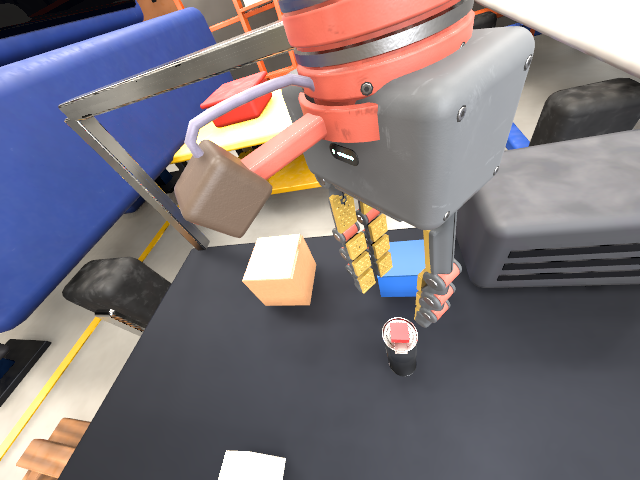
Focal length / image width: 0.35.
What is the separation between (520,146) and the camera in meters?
1.53

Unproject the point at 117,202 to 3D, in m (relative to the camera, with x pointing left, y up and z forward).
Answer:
(1.016, 0.188, 1.213)

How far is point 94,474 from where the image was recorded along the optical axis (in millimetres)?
392

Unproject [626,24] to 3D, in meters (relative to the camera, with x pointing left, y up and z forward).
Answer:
(-1.201, 0.844, 0.947)

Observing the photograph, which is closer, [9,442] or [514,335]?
[514,335]

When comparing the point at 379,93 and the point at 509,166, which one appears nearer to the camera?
the point at 379,93

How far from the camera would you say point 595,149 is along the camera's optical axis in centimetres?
34.0

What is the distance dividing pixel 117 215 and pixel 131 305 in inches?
18.53

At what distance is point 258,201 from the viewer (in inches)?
3.33

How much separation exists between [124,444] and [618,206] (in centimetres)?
78.7

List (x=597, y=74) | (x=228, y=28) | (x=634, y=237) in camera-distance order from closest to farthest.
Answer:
(x=634, y=237), (x=597, y=74), (x=228, y=28)

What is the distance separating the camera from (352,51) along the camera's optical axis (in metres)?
0.07

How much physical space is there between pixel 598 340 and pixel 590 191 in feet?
0.67

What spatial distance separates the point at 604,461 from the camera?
0.26 metres

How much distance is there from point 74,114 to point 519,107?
3179mm

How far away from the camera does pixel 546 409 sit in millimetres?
301

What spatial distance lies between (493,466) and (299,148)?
0.41 meters

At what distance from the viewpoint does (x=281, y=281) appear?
1.395 ft

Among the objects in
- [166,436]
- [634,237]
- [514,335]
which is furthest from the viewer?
[166,436]

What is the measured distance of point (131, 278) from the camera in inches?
43.02

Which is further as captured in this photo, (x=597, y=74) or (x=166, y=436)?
(x=597, y=74)

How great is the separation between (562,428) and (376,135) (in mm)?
425

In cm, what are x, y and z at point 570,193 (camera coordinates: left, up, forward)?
(-31.7, 5.9, 30.6)
